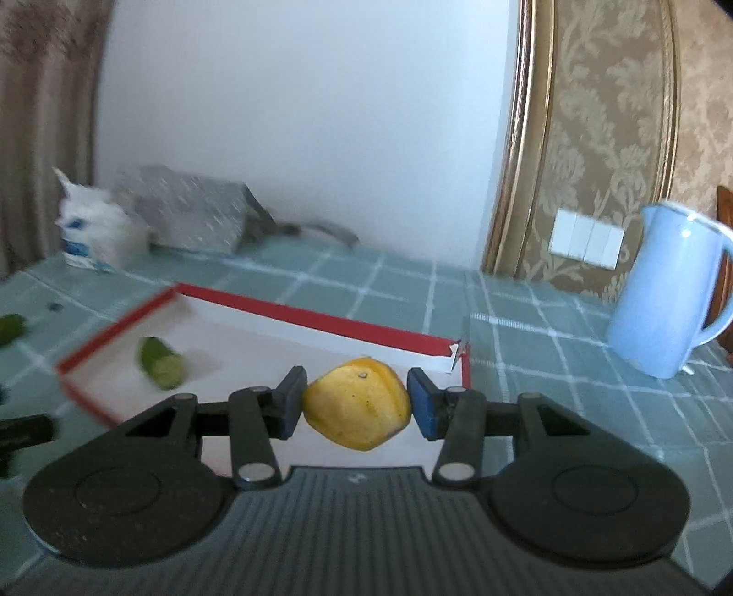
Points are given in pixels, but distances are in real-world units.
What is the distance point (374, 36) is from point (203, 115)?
0.478 meters

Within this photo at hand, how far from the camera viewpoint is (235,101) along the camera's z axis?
2.385ft

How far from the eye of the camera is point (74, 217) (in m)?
0.406

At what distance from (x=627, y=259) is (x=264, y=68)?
953mm

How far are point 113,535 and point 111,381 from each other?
0.286 metres

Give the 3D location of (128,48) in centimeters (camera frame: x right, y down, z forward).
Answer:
(-73.1, -78.1, 70.5)

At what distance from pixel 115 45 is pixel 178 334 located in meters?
1.140

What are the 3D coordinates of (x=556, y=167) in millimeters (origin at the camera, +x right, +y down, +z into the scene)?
(395, -242, 557)

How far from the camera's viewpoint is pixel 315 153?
74.3 cm

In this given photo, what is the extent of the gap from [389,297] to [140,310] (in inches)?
12.42

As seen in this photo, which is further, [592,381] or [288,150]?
[288,150]

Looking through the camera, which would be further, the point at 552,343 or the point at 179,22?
the point at 179,22

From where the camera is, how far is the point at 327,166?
29.50 inches

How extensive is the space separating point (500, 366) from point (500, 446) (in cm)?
12.8

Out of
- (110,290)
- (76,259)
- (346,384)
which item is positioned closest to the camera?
(346,384)

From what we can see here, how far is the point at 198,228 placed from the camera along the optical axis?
519 millimetres

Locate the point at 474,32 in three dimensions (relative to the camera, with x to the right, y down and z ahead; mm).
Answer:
(260, -564, 556)

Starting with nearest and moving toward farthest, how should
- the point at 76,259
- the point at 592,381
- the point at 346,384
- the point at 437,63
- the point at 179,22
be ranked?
the point at 346,384 → the point at 592,381 → the point at 76,259 → the point at 437,63 → the point at 179,22

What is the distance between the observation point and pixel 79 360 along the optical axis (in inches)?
8.82

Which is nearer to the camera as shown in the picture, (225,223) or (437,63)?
(225,223)

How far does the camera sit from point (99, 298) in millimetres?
366

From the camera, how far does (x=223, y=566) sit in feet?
0.108

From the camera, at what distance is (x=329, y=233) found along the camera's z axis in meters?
0.633
